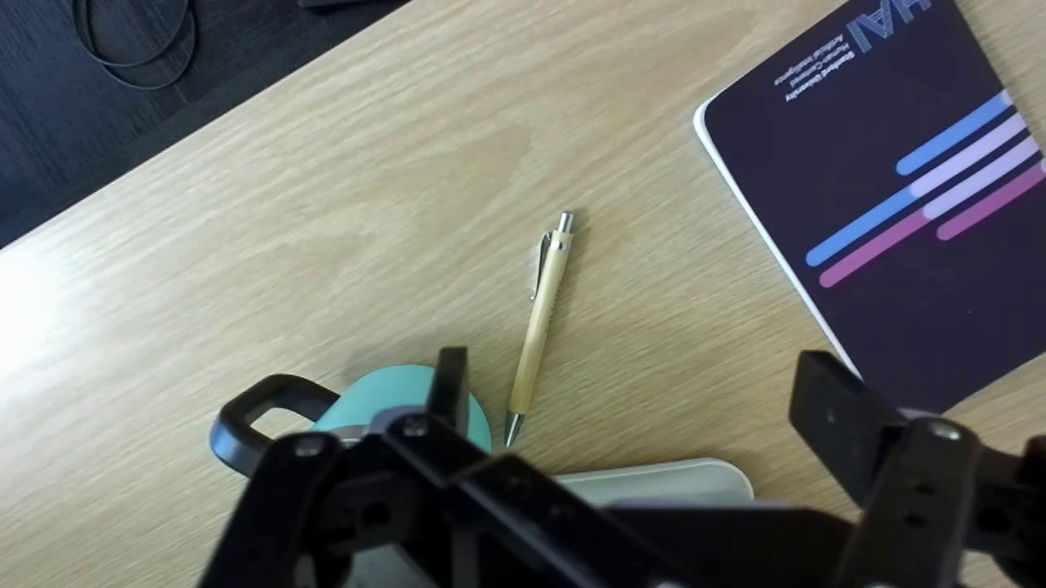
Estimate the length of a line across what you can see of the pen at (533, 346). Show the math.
Physical span ≈ 13.1 cm
Edge pixels: (513, 441), (563, 212)
Apparent span = sqrt((563 - 513)^2 + (441 - 212)^2) = 234 px
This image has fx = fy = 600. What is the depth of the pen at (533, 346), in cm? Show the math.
Distance = focal length * physical span / apparent span = 600 * 13.1 / 234 = 33.6 cm
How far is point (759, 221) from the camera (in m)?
0.313
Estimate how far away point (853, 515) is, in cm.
34.8
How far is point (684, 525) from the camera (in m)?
0.092
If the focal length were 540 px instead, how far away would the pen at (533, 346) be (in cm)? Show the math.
Distance = focal length * physical span / apparent span = 540 * 13.1 / 234 = 30.2 cm
